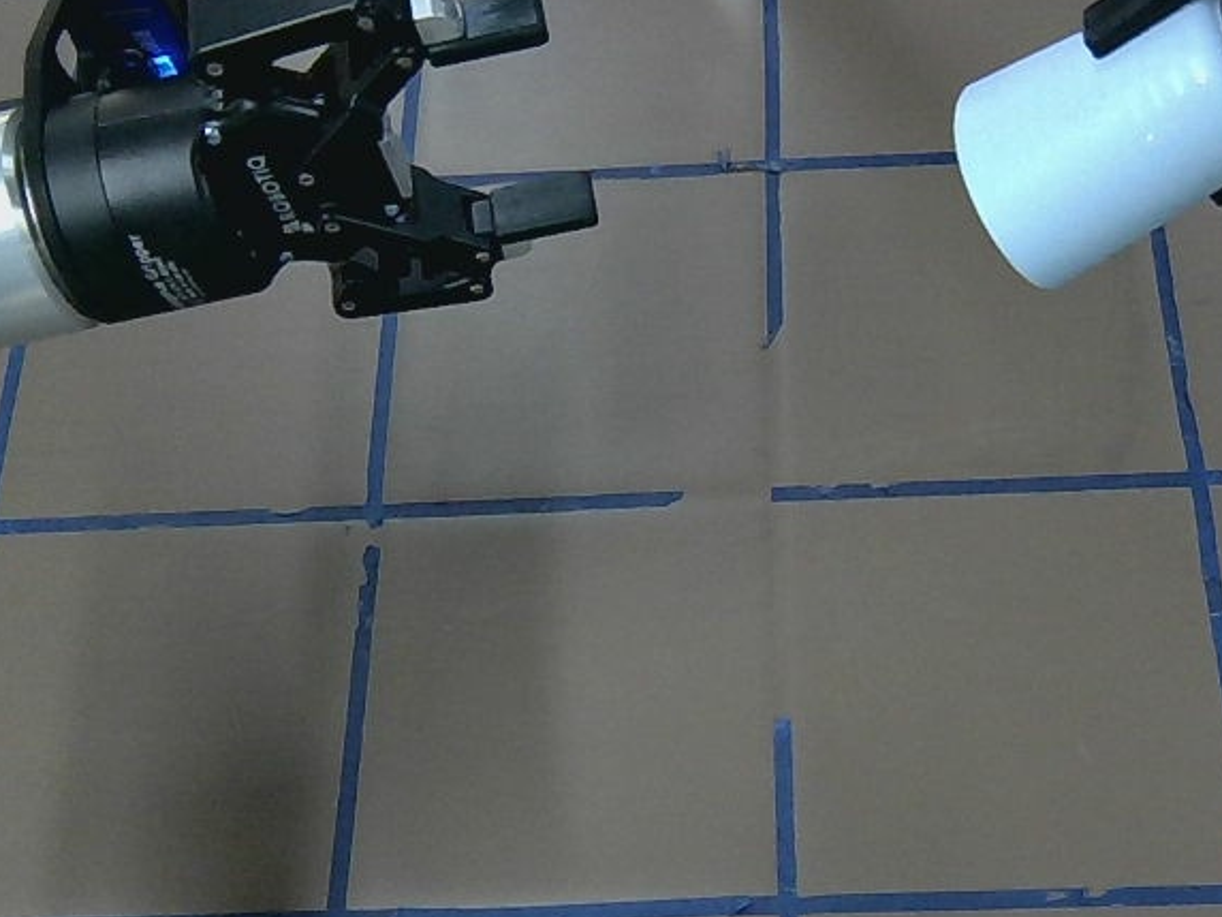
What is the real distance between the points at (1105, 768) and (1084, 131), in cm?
44.6
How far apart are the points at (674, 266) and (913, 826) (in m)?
0.385
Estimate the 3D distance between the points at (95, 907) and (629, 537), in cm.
35.1
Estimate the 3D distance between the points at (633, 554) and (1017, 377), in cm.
25.6
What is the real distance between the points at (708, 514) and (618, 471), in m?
0.063
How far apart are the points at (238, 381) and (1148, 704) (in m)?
0.585
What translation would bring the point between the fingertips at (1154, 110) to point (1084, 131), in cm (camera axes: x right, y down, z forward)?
-2.8, 1.3, -2.4
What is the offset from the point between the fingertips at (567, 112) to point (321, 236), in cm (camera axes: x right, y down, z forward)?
-8.4, 4.2, 0.1
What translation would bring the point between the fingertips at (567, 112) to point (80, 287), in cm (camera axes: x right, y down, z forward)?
-15.7, 6.3, -2.2
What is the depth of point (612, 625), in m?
0.857
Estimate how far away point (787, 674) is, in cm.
83.6
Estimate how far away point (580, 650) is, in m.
0.852
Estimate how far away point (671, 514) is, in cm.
88.1
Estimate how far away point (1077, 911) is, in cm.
77.5
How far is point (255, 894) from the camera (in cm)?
80.2
